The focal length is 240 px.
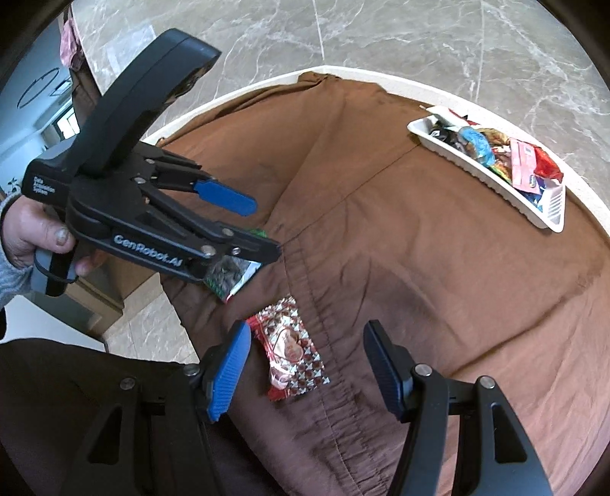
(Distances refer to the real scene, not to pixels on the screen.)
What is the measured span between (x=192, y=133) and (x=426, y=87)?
540 millimetres

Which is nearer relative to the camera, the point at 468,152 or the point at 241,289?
the point at 241,289

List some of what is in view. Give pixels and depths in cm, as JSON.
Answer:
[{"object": "green-topped bag", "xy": [233, 273], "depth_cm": 19.9}, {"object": "round table", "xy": [244, 94], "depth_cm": 46.6}]

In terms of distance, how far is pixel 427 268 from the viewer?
190 millimetres

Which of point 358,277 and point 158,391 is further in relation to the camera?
point 358,277

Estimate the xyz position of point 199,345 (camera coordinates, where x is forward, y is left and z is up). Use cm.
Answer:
(17.5, 9.1, -7.1)

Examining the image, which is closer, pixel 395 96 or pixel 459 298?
pixel 459 298

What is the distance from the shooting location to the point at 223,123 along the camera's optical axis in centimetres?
43.8

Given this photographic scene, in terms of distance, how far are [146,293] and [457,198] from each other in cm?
155.3

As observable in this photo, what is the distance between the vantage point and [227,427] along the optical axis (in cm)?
14.4

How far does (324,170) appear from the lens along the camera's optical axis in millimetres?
284

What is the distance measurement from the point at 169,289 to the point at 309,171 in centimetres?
22.0

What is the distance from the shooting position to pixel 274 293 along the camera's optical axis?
0.645ft

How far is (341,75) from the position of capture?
49.8 centimetres

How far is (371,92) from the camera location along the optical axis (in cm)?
42.8

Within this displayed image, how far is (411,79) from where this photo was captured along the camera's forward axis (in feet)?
1.207

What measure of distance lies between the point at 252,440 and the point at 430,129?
46.4cm

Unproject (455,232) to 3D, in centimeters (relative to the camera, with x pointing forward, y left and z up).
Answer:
(20.7, -15.7, 3.1)
